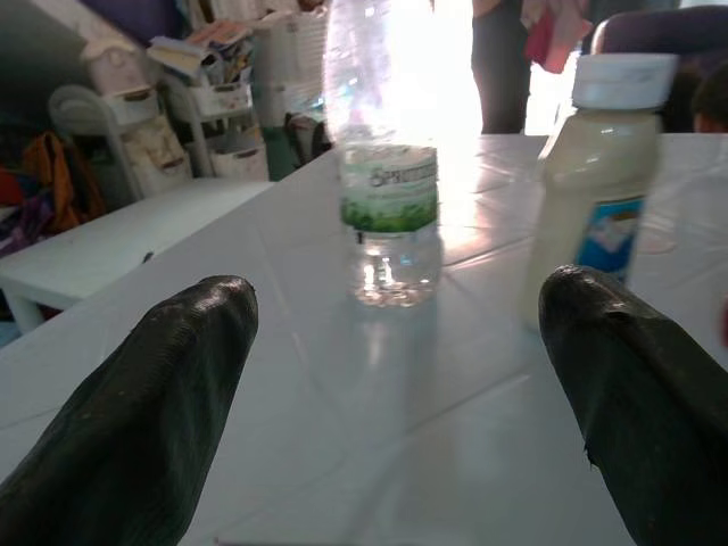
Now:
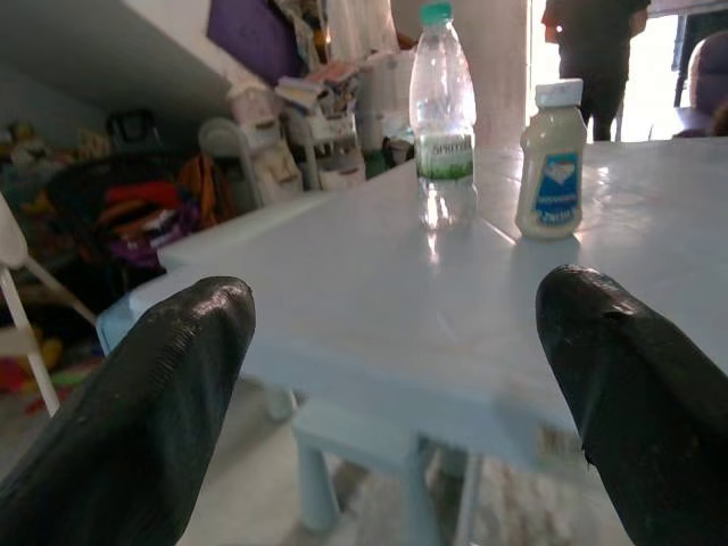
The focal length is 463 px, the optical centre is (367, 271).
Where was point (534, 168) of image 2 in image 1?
[569, 220]
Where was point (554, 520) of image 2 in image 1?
out of view
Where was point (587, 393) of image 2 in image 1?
on the gripper
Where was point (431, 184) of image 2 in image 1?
[369, 239]
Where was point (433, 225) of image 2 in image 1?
[373, 299]
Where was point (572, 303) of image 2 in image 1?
on the gripper
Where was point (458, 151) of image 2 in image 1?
[418, 181]
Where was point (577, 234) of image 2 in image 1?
hidden
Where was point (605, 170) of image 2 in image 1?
hidden
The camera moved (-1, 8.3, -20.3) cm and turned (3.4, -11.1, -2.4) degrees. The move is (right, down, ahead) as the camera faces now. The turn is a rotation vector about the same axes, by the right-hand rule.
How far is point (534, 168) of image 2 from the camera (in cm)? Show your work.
Match in image 1: (569, 220)
Lens distortion: small
With the camera's turn undone = (569, 220) rotated by (-3.4, 11.1, 2.4) degrees = (688, 255)
Disparity in x = 688 - 534 = 154 px
Pixels from centre = 688 - 367 = 321 px
Depth = (focal length * move right - pixels from centre * move ahead) / disparity = (463 * (-1) - 321 * (-20.3)) / 154 = (-463 - (-6516.3)) / 154 = 6053.3 / 154 = 39.3 cm
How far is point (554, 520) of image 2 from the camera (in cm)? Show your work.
Match in image 1: out of view, so can't triangulate
Estimated depth: about 94.0 cm
